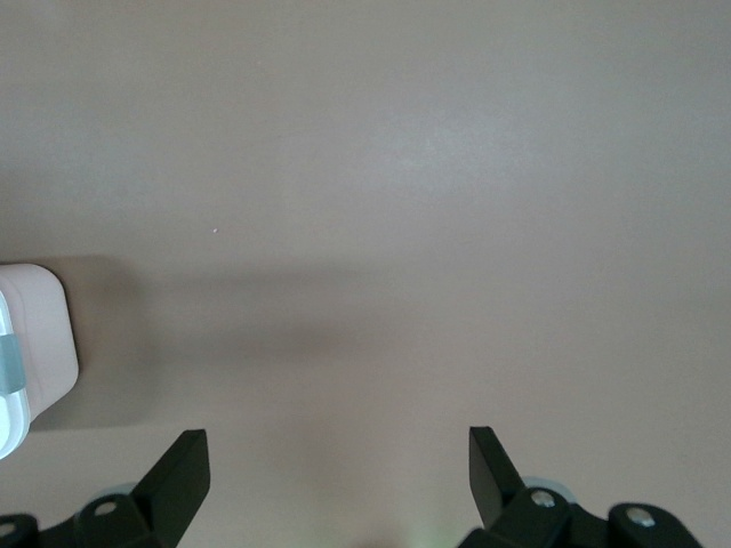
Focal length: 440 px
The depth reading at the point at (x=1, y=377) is 18.6 in.
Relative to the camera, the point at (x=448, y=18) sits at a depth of 21.7 in.
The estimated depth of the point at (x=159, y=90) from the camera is 22.6 in.
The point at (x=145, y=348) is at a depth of 25.0 in.
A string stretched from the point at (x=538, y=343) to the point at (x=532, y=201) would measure 7.8 in.
